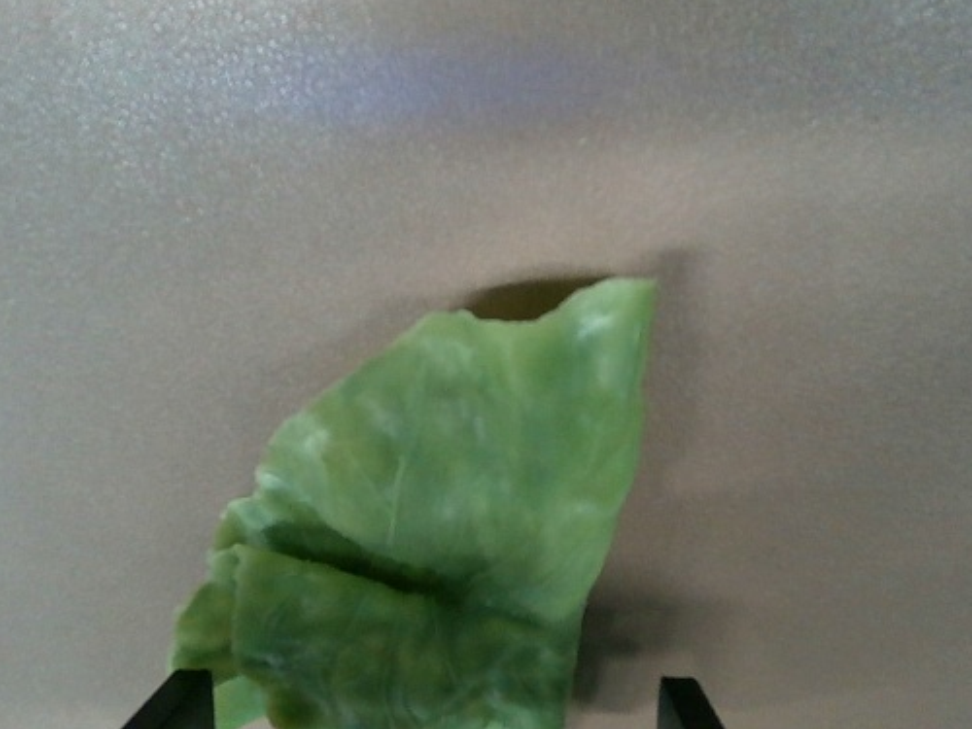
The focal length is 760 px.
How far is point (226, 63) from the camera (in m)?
0.11
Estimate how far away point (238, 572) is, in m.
0.14
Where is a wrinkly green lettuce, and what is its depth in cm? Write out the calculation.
Position in the image: (389, 603)
Edges: (257, 470), (599, 567)
Span in the image = √((599 − 257)² + (567 − 470)²) = 355 px
True span ≈ 6.1 cm
Depth = focal length × true span ÷ span in the image = 760 × 6.1 ÷ 355 = 13.1 cm
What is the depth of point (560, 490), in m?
0.12
